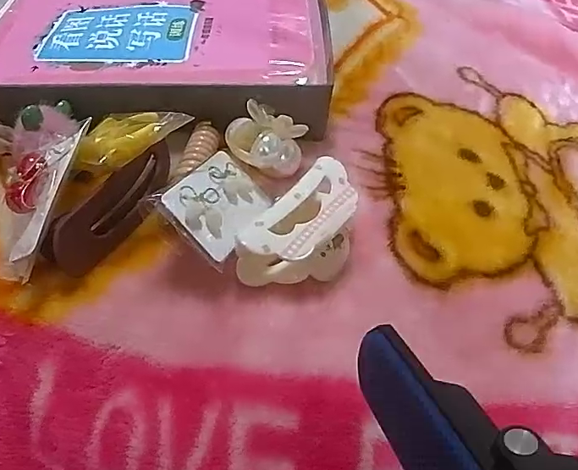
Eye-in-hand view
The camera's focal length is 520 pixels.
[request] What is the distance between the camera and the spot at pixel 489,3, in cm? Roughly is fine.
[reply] 43cm or so.
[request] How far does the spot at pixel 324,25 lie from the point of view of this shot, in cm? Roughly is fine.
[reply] It's 35cm away.
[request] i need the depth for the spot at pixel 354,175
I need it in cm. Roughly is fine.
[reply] 30cm.
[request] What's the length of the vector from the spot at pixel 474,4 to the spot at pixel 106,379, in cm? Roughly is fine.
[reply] ~43cm
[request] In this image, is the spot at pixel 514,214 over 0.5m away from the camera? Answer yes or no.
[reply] No
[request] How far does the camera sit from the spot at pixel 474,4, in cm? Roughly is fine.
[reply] I'd estimate 43cm.
